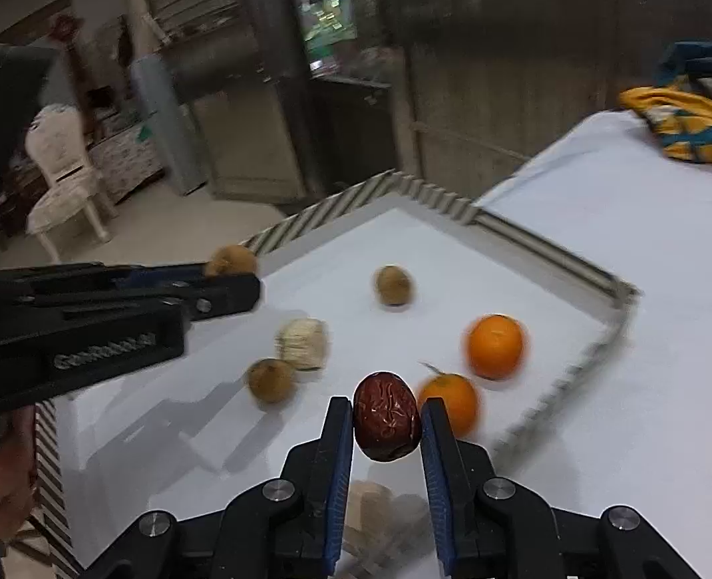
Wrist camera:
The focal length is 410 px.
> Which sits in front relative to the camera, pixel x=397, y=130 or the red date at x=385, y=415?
the red date at x=385, y=415
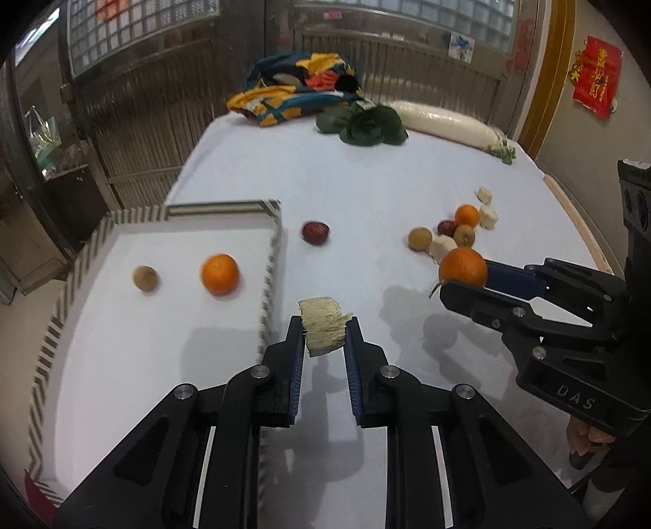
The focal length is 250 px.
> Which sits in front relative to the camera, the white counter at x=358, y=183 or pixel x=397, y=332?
pixel x=397, y=332
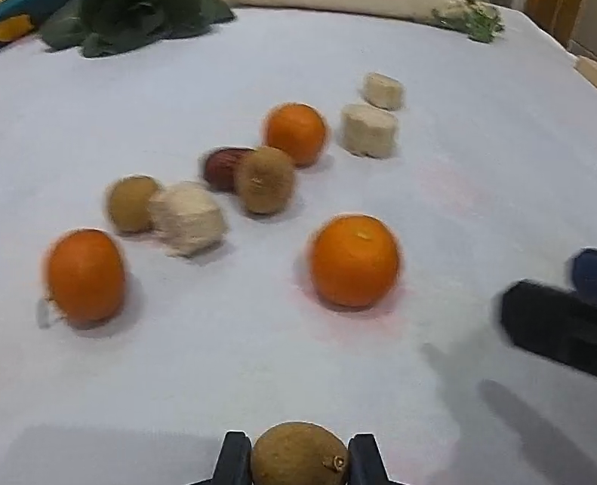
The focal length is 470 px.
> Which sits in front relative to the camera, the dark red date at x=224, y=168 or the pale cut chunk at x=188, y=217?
the pale cut chunk
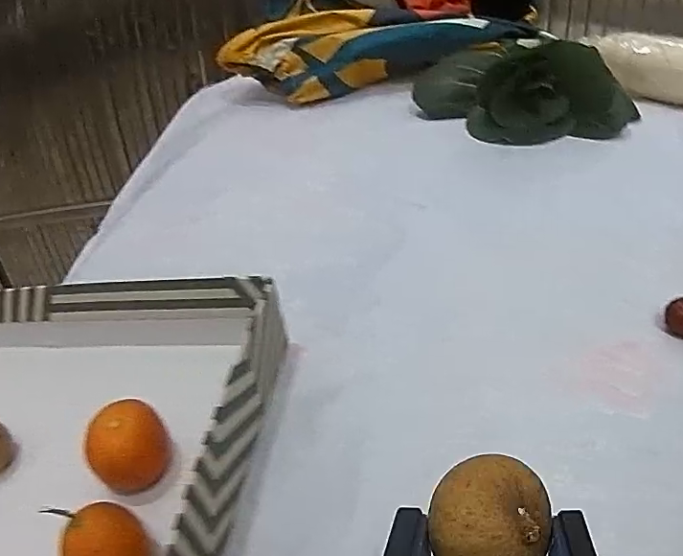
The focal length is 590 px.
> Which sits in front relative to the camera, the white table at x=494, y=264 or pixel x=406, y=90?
the white table at x=494, y=264
